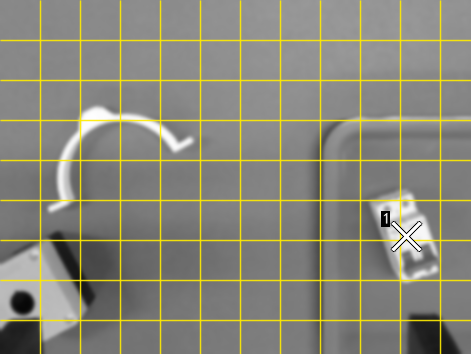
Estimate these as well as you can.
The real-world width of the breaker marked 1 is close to 4.1 cm.
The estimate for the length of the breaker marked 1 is 7.9 cm.
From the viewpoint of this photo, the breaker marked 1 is 54.0 cm away.
